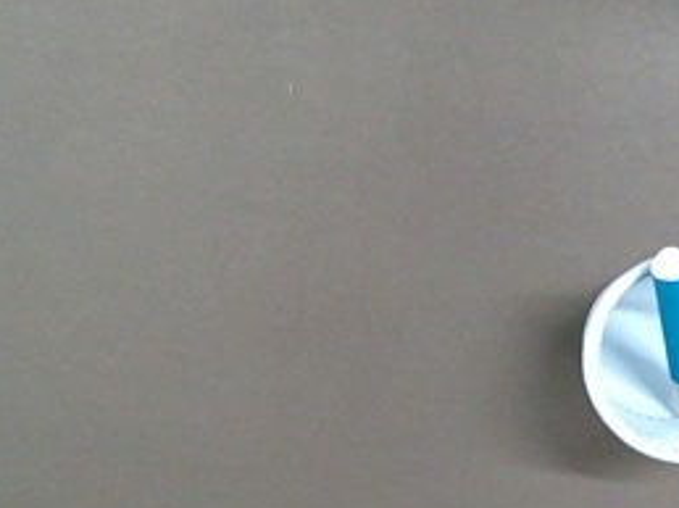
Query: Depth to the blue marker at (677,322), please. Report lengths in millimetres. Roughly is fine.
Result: It's roughly 414 millimeters from the lens.
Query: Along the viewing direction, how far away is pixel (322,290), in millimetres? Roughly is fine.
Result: 533 millimeters or so.
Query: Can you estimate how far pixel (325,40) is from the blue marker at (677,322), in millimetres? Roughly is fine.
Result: Approximately 235 millimeters.
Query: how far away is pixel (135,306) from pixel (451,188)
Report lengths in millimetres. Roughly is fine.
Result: That's roughly 177 millimeters.
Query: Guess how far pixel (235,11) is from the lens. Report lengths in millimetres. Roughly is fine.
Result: It's roughly 544 millimeters from the lens.
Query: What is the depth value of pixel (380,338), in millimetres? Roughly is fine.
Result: Around 527 millimeters.
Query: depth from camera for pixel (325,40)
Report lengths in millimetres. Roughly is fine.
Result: 536 millimeters or so.
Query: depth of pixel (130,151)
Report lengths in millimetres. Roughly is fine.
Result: About 552 millimeters.
